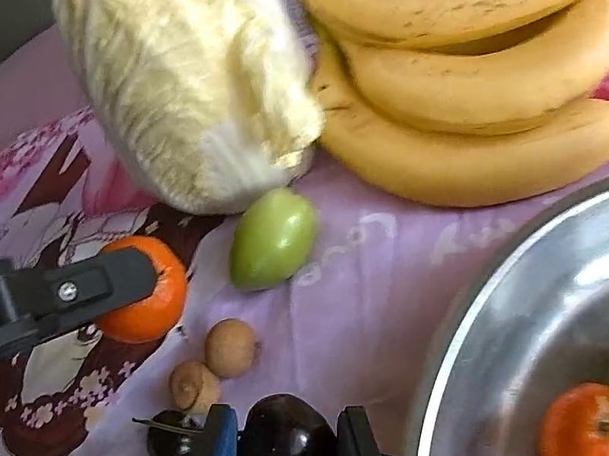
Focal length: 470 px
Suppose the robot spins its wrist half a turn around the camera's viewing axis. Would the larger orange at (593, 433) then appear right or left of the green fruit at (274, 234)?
left
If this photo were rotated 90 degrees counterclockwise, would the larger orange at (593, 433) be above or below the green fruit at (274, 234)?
above
